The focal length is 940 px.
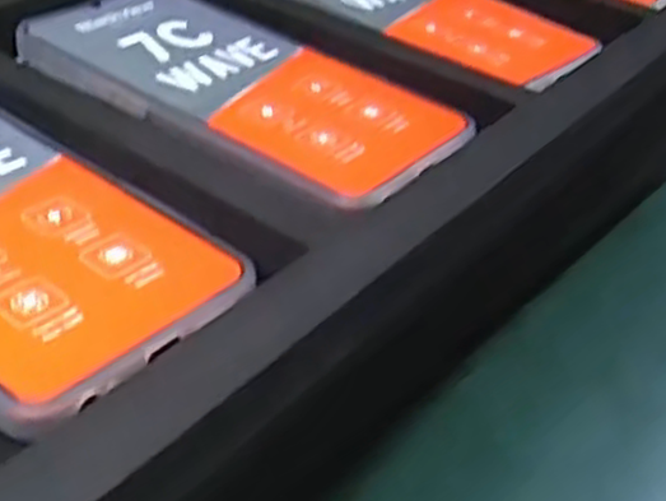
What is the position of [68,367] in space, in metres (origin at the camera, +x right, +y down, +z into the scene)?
(-0.061, 0.027, 0.219)

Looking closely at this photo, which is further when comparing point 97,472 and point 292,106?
point 292,106

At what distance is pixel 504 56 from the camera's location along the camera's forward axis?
37.8cm

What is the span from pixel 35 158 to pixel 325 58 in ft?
0.399

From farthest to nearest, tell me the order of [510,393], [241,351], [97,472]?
[510,393] → [241,351] → [97,472]

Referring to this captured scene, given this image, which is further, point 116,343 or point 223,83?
point 223,83

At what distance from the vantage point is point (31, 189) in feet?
0.890

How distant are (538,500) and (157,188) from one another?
17.1 cm

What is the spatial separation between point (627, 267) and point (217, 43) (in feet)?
0.759

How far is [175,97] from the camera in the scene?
326 millimetres

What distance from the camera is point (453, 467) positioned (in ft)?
1.119

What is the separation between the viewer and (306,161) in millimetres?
300

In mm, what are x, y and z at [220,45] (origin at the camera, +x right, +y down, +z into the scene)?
(-43, -78, 359)

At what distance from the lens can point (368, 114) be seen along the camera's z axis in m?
0.329

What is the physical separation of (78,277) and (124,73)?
11.5cm

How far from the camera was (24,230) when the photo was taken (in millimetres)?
255

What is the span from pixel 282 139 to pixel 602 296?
0.639ft

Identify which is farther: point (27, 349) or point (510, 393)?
point (510, 393)

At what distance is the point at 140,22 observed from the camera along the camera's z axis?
14.45 inches

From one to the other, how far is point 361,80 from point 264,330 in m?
0.147

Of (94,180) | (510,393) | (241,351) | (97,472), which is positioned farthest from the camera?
(510,393)

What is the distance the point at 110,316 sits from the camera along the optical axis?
23.3 centimetres

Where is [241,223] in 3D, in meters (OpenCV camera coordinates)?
(-0.025, -0.007, 0.260)
